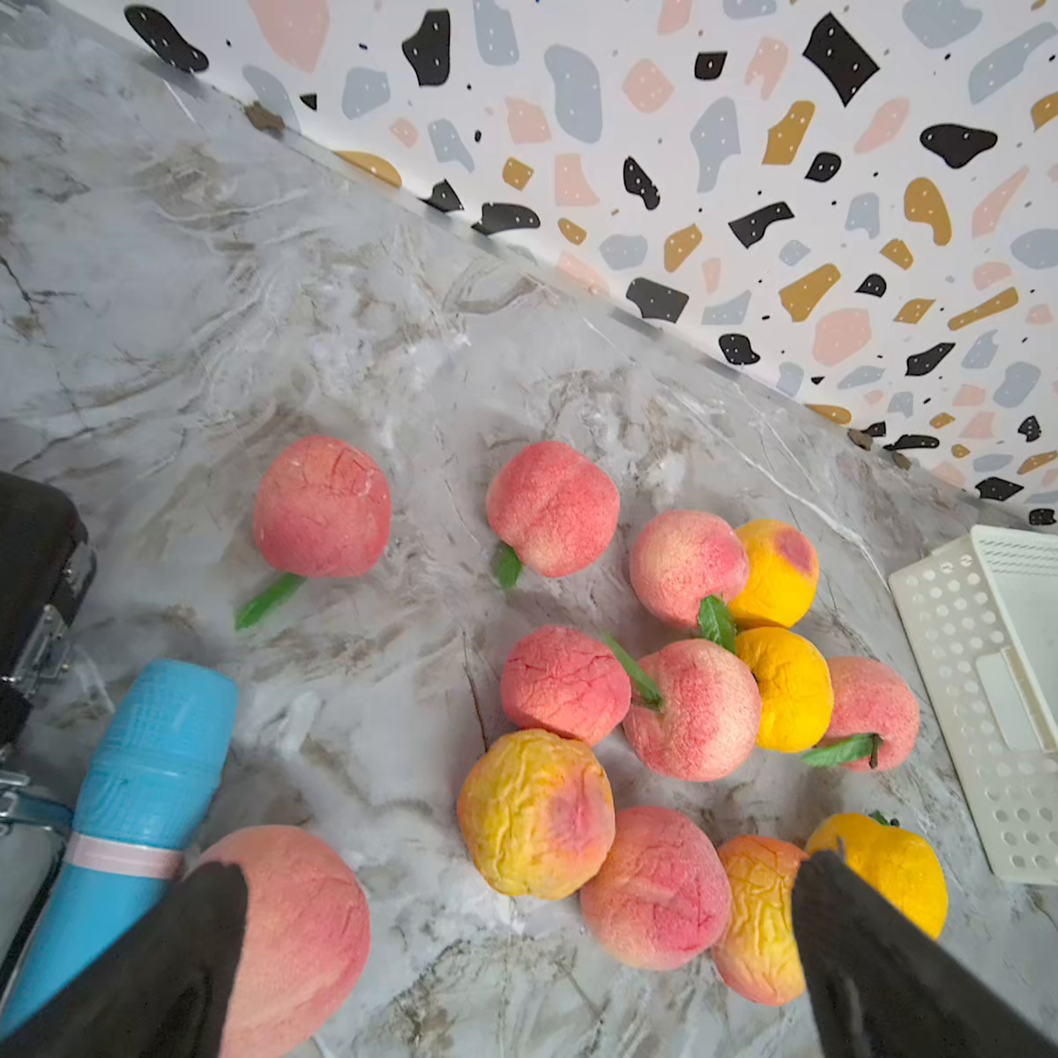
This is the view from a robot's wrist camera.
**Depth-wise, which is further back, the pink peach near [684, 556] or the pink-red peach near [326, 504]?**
pink peach

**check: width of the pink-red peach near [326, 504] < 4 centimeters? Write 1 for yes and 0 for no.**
0

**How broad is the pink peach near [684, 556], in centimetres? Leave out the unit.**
7

